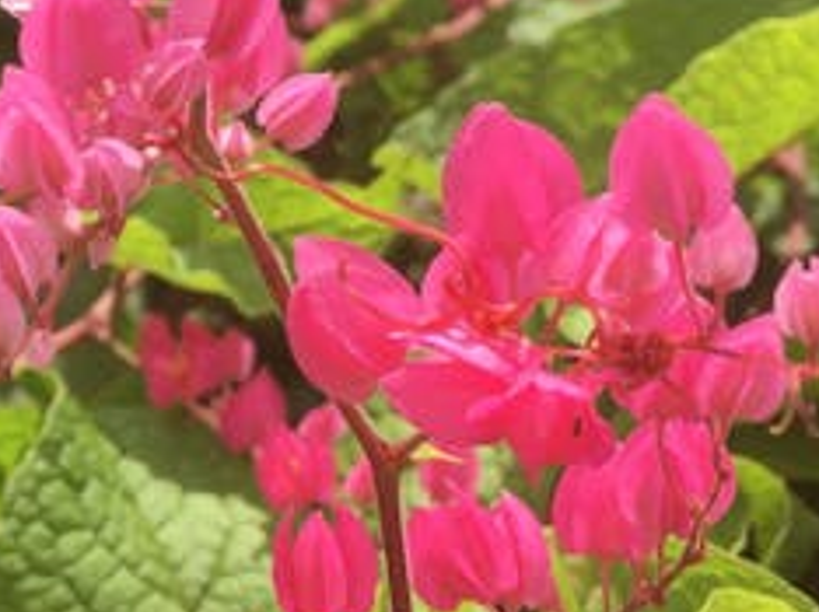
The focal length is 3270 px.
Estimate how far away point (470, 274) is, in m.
0.273
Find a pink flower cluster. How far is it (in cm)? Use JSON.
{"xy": [131, 61], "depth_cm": 28.4}
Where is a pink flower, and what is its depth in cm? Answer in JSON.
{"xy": [348, 316], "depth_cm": 27.0}
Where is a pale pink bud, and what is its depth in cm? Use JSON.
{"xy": [666, 173], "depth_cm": 27.3}
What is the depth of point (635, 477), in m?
0.292
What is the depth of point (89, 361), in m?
0.481
